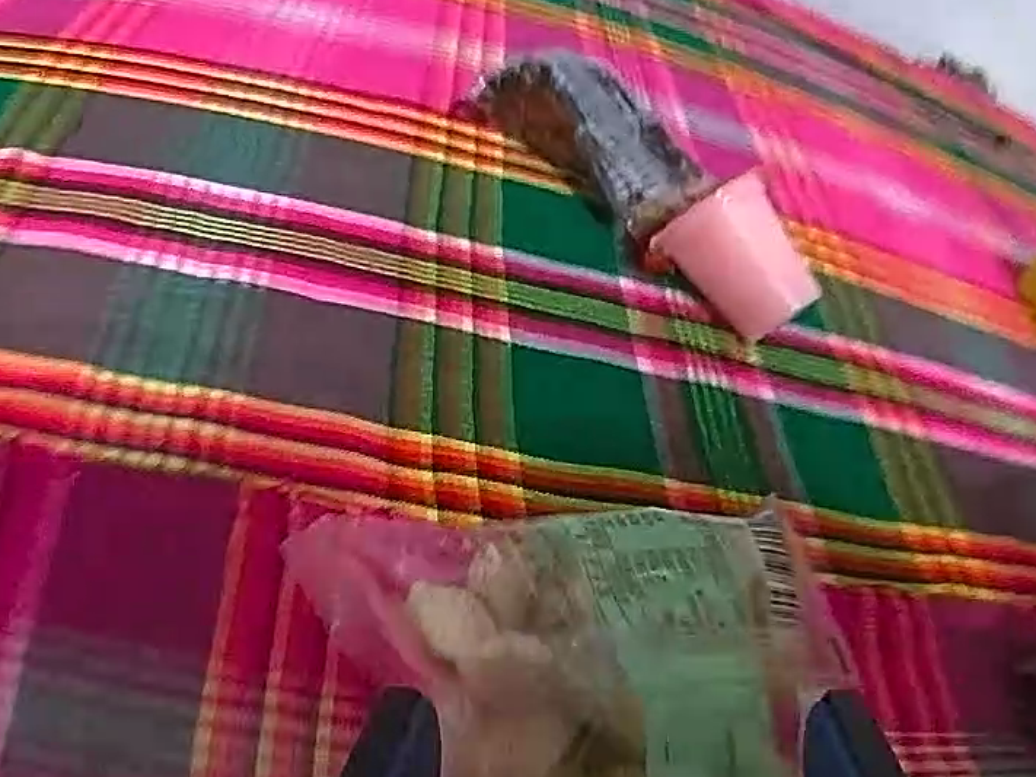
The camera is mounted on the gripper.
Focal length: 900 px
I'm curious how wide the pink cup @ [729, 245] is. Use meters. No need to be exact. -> Maybe 0.04 m.
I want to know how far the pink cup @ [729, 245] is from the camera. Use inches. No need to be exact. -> It's 10 in away.
